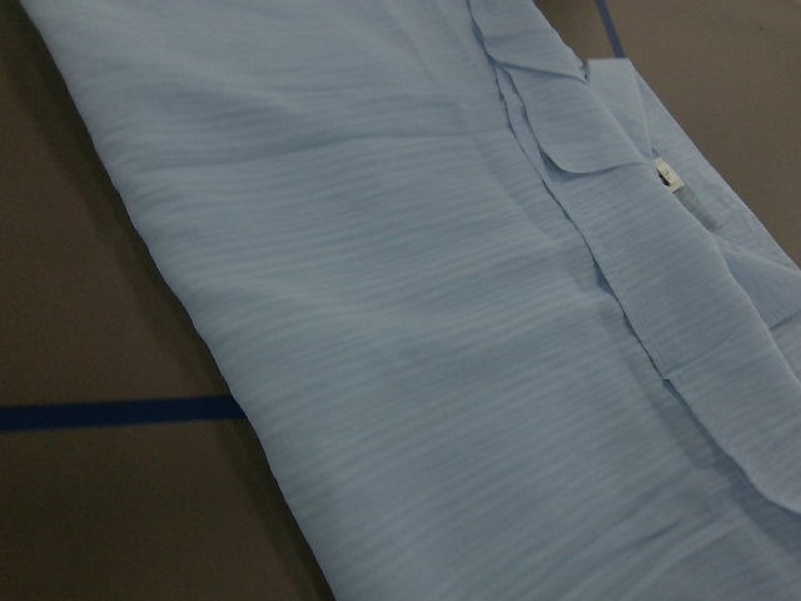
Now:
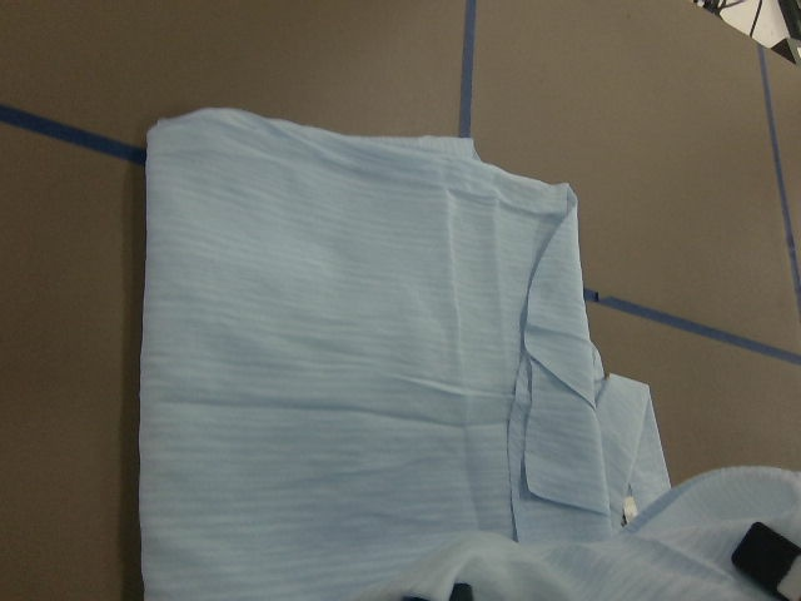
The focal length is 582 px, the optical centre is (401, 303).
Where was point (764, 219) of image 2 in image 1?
out of view
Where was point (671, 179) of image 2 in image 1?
out of view
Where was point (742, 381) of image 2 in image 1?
out of view
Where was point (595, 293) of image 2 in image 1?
out of view
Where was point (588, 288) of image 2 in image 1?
out of view
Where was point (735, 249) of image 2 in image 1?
out of view
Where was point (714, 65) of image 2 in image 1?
out of view
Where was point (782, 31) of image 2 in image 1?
out of view
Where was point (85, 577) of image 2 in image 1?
out of view
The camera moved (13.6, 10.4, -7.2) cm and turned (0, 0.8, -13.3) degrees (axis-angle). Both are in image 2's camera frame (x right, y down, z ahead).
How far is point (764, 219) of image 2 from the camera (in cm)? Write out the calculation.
In image 1: out of view, so can't triangulate
Estimated depth ≈ 60.0 cm
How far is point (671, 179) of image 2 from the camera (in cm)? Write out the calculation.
In image 1: out of view, so can't triangulate
Estimated depth ≈ 55.1 cm
